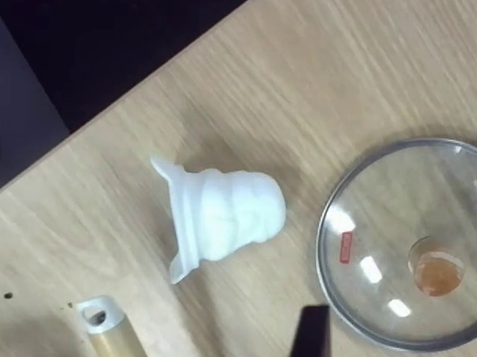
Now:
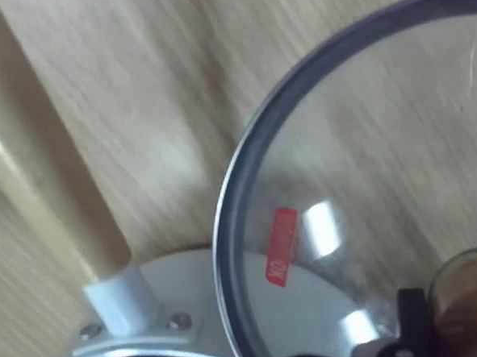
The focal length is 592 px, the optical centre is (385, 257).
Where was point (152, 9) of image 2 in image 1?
[184, 313]
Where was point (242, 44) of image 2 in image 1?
[230, 326]
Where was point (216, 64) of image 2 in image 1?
[216, 335]
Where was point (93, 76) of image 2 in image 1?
[149, 346]
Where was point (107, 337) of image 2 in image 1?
out of view
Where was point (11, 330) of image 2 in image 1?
out of view
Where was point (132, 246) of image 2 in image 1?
out of view
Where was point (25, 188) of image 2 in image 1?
out of view
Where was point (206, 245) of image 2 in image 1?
out of view
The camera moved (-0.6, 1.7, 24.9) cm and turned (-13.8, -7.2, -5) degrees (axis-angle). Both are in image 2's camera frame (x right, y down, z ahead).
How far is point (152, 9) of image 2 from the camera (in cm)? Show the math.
Match in image 1: (184, 313)
Lens distortion: small
Without the rotation = (184, 313) rotated by (13.8, 7.2, 5) degrees = (265, 156)
Parallax in y = 156 − 9 = 147 px
Pixels from centre = 156 − 257 = -101 px
Depth = (focal length × move down − pixels from centre × move ahead) / parallax = (592 × 1.7 − (-101) × 24.9) / 147 = (1006.4 − (-2514.9)) / 147 = 3521.3 / 147 = 24.0 cm
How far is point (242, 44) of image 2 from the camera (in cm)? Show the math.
Match in image 1: (230, 326)
Lens distortion: small
Without the rotation = (230, 326) rotated by (13.8, 7.2, 5) degrees = (308, 172)
Parallax in y = 172 − 44 = 128 px
Pixels from centre = 172 − 257 = -85 px
Depth = (focal length × move down − pixels from centre × move ahead) / parallax = (592 × 1.7 − (-85) × 24.9) / 128 = (1006.4 − (-2116.5)) / 128 = 3122.9 / 128 = 24.4 cm
